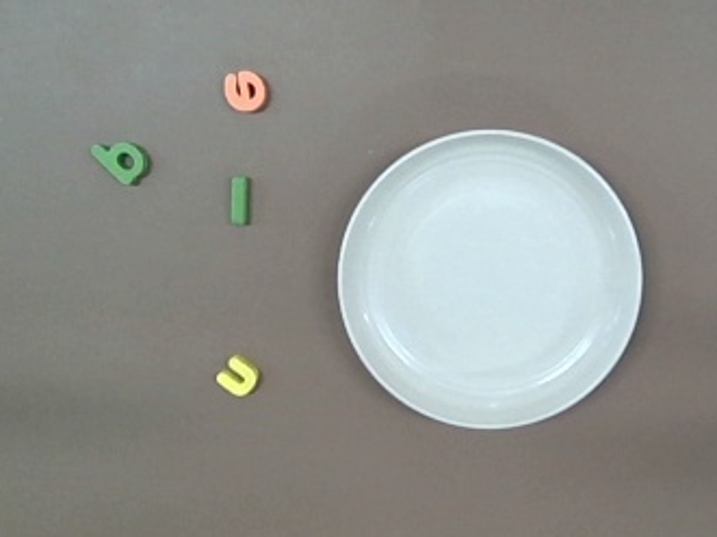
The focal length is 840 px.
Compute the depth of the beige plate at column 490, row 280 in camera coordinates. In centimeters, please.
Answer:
approx. 56.3 centimeters
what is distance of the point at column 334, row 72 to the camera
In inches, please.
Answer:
approx. 22.0 inches
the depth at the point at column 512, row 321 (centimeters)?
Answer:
approx. 56.5 centimeters
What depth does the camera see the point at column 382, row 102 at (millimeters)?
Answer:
approx. 558 millimeters
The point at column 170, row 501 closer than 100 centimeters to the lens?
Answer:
yes
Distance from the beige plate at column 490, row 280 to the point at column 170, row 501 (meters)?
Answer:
approx. 0.287 meters
